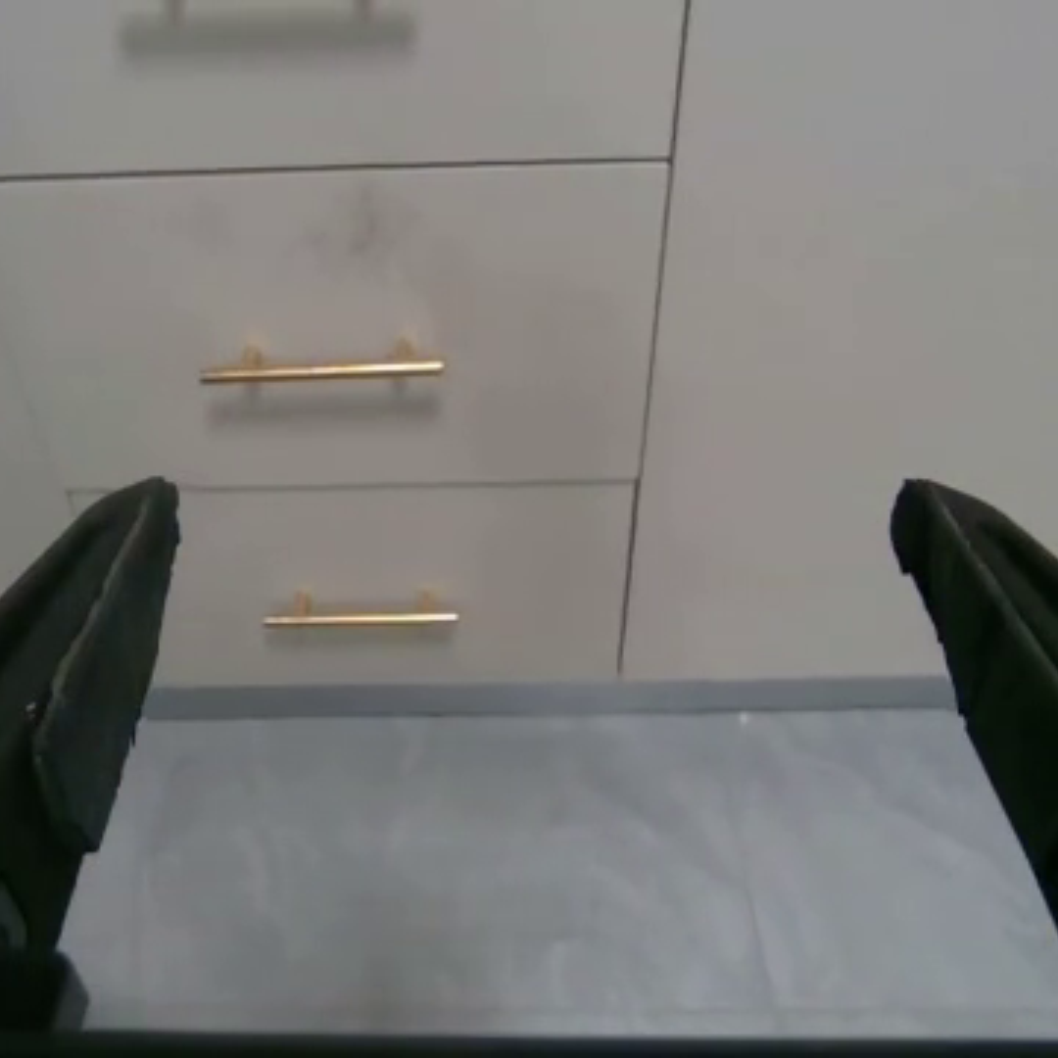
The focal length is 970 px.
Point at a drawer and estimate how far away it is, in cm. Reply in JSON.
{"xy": [154, 274], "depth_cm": 58.4}
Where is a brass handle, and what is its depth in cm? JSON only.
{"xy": [354, 618], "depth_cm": 78.5}
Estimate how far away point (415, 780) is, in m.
0.83
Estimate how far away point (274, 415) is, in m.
0.66
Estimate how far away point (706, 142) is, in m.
0.53
